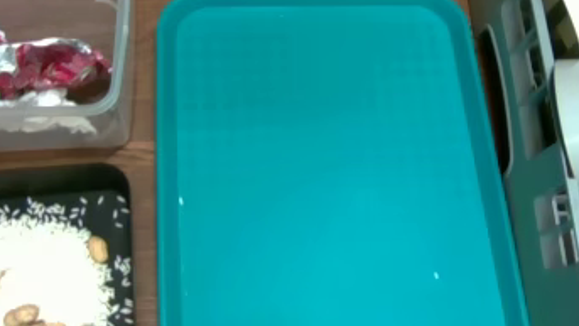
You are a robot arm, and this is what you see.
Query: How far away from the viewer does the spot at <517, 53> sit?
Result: The camera is 47.8 cm from the spot at <517, 53>.
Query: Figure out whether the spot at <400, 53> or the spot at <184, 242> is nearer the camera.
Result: The closer one is the spot at <184, 242>.
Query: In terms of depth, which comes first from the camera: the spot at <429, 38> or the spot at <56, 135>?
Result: Looks like the spot at <56, 135>.
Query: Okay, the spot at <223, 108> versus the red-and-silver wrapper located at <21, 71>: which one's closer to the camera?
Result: The closer one is the red-and-silver wrapper located at <21, 71>.
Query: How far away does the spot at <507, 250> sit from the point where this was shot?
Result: About 46.6 cm.
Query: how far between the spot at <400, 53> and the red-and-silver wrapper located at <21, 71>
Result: Looks like 33.3 cm.
